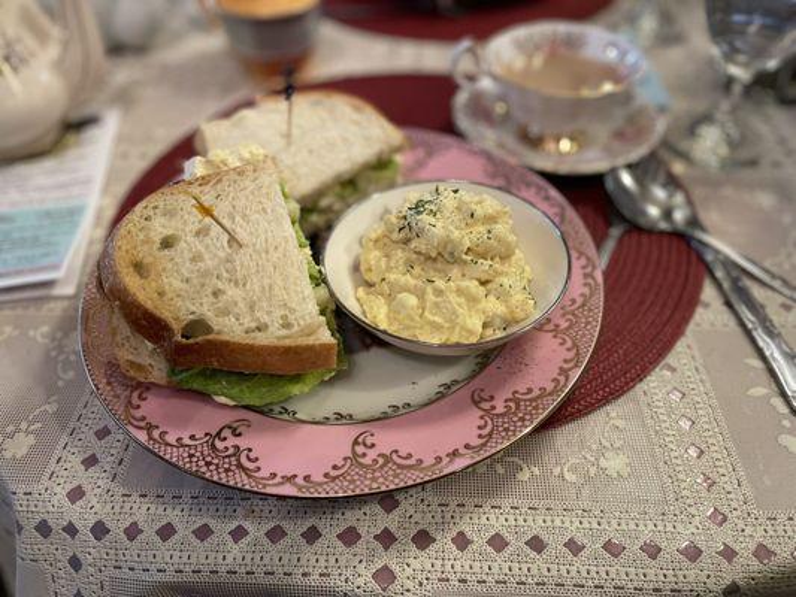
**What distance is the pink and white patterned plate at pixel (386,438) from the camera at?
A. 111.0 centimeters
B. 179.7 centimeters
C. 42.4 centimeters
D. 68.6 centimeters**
C. 42.4 centimeters

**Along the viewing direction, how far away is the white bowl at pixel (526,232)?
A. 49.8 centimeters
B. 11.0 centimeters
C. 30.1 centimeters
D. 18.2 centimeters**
A. 49.8 centimeters

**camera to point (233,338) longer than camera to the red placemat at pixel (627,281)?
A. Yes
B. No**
B. No

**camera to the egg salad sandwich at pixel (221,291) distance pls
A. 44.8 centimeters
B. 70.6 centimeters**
A. 44.8 centimeters

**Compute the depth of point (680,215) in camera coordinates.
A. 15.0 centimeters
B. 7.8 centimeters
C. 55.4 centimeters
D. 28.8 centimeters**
C. 55.4 centimeters

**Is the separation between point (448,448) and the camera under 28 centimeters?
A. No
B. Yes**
A. No

